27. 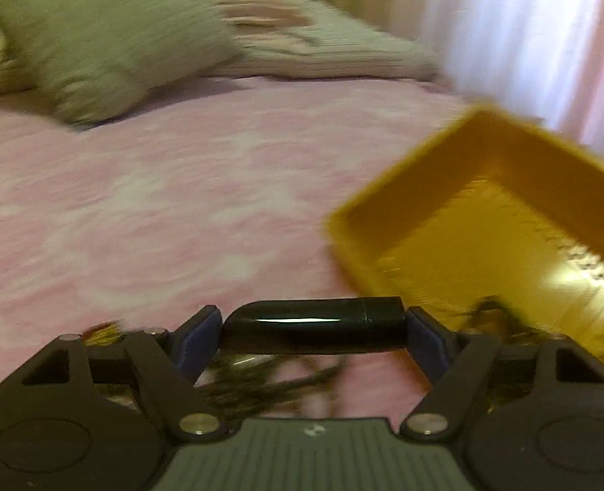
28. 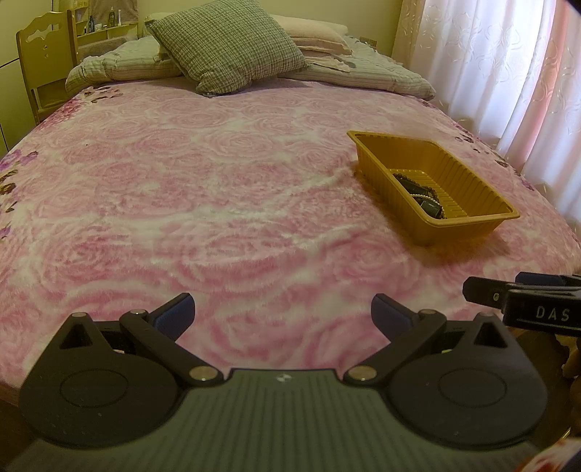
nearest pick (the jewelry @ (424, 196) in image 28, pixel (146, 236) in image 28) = pixel (146, 236) in image 28
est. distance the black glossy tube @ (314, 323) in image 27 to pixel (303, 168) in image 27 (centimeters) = 40.8
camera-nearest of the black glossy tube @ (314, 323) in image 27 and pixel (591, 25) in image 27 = black glossy tube @ (314, 323) in image 27
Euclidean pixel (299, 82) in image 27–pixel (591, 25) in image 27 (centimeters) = 106.7
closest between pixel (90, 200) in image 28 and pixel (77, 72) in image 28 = pixel (90, 200) in image 28
